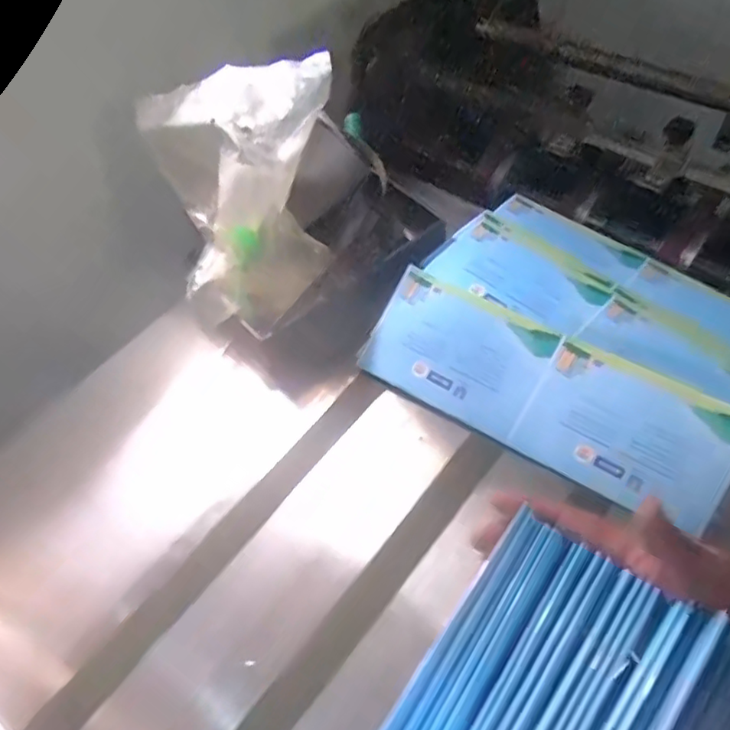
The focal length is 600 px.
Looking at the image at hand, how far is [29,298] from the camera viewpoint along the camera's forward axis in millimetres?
680

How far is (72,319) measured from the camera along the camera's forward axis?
27.70 inches

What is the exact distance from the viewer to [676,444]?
459 millimetres

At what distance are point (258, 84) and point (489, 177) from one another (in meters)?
0.283

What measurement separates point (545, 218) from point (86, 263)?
0.512 metres

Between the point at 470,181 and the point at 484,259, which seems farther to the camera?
the point at 470,181

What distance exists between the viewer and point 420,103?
2.261 feet

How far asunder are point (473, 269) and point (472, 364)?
103 mm

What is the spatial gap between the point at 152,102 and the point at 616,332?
1.584 ft

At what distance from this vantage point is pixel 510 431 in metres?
0.496

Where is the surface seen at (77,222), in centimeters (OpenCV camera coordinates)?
(-32.6, -16.2, 68.0)

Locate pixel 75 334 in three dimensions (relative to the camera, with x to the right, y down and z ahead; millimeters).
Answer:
(-343, -36, 710)

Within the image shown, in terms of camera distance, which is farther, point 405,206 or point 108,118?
point 108,118

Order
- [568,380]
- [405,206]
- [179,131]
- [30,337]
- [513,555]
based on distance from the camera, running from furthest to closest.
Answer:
1. [30,337]
2. [405,206]
3. [179,131]
4. [568,380]
5. [513,555]

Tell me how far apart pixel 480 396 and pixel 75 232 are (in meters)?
0.490

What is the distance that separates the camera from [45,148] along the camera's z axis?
0.664 metres

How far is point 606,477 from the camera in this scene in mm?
470

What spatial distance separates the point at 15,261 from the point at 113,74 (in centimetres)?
24.4

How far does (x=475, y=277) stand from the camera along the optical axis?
567mm

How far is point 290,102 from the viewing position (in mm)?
541

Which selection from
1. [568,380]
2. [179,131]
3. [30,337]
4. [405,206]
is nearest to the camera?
[568,380]

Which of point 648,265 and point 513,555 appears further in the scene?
point 648,265

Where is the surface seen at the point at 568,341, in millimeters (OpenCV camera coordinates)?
(170, -19, 501)
